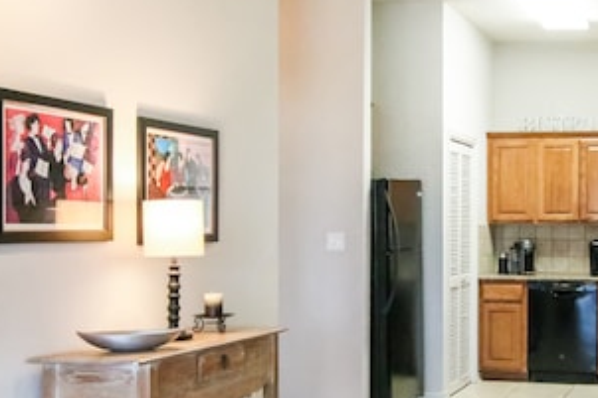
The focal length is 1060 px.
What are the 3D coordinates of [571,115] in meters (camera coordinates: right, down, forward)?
(2.34, -0.72, 8.99)

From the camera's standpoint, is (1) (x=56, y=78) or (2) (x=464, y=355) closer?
(1) (x=56, y=78)

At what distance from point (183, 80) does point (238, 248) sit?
89cm

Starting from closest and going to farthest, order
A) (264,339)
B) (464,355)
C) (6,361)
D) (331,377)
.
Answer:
(6,361) → (264,339) → (331,377) → (464,355)

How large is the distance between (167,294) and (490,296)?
15.2 feet

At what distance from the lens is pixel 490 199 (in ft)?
29.1

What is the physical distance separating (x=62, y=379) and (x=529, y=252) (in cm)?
602

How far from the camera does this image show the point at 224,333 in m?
4.30

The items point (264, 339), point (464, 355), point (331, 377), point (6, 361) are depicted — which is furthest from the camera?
point (464, 355)

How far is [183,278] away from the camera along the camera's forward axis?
466cm

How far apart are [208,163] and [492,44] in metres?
4.90

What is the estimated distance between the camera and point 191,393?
3781 mm

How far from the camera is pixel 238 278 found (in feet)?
16.7

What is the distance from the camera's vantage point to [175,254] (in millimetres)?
4001

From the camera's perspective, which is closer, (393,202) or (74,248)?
(74,248)

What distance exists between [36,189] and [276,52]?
2.15 m

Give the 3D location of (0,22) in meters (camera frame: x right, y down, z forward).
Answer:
(-0.94, -0.56, 3.54)

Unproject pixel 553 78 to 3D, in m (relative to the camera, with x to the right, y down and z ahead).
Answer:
(2.20, -1.05, 9.08)

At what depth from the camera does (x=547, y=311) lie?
845 cm

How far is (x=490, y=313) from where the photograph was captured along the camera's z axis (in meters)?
8.56

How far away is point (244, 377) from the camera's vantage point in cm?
423

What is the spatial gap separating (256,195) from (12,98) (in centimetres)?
191

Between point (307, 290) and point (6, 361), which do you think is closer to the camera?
point (6, 361)
